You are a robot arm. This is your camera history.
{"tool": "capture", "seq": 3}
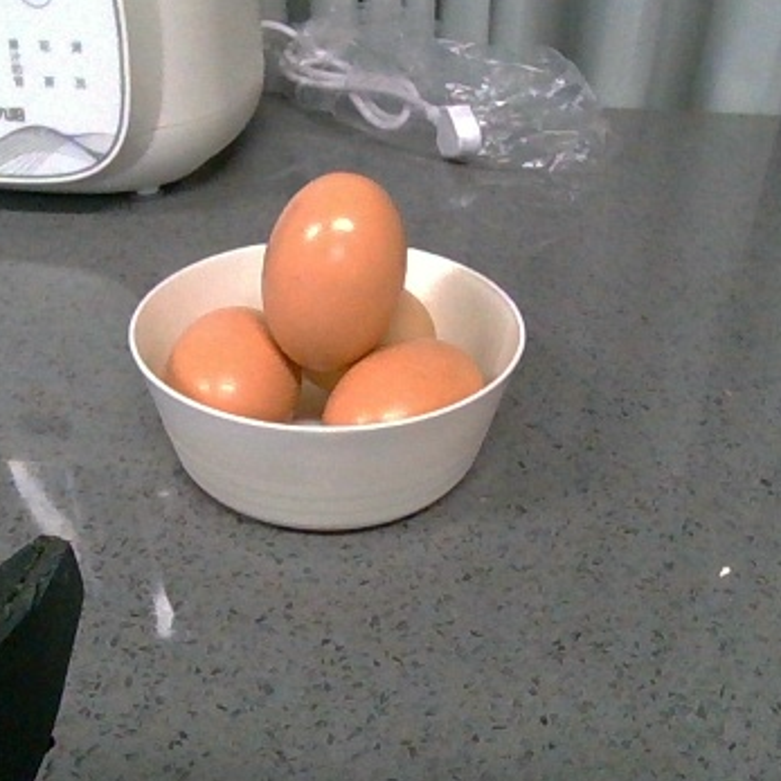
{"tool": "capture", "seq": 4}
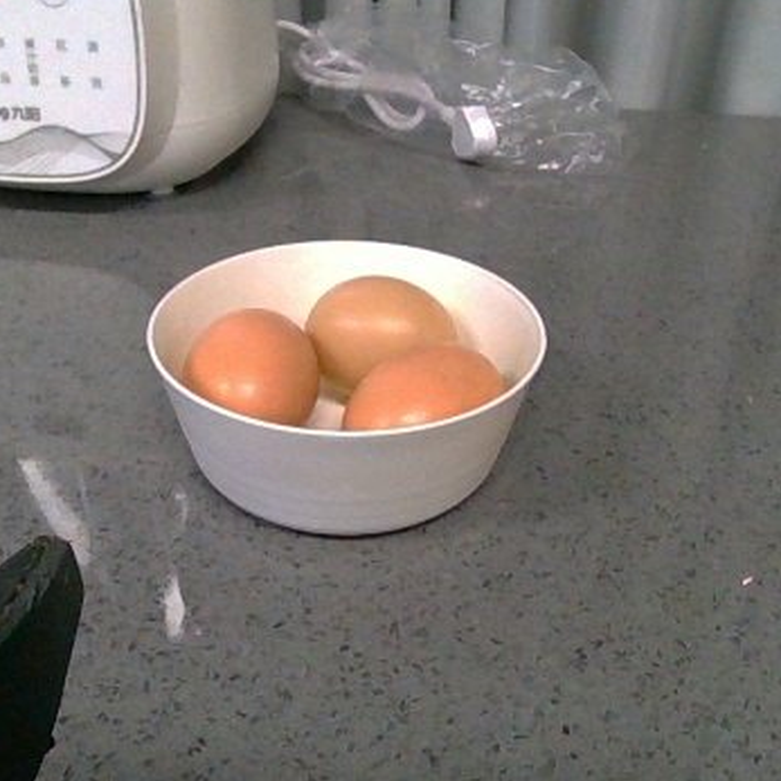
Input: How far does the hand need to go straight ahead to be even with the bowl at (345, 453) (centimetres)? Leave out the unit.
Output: 10.9
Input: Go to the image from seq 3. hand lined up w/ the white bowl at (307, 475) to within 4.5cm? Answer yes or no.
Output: no
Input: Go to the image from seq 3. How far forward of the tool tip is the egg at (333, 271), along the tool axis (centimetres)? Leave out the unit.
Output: 15.8
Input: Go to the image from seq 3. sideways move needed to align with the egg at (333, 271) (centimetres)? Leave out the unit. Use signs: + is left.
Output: 1.5
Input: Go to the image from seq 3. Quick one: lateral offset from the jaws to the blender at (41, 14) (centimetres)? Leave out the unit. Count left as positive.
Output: 15.2
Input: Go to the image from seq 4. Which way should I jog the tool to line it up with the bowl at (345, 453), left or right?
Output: left
